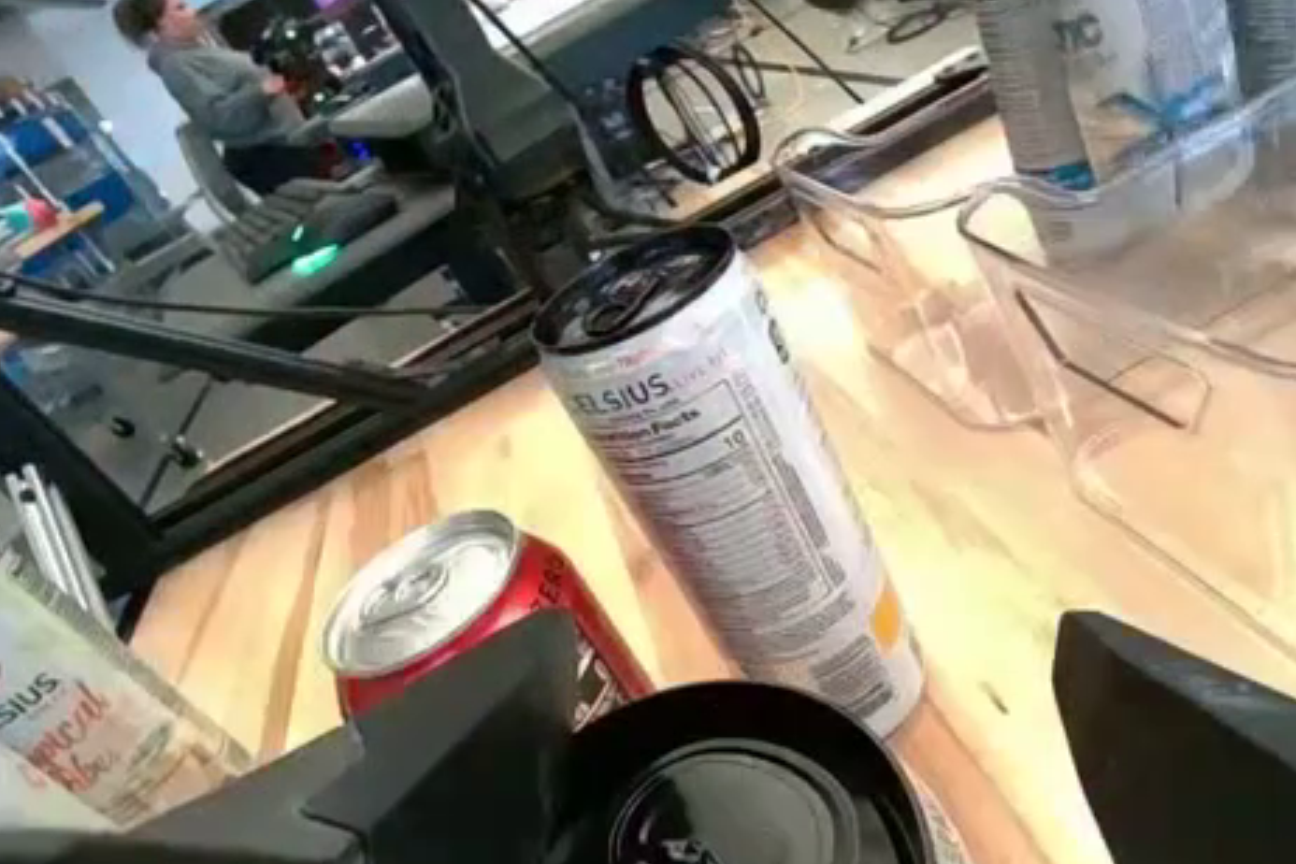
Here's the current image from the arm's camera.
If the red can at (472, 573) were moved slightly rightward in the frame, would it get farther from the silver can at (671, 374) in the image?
No
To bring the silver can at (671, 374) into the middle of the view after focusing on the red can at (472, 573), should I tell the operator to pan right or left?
Right
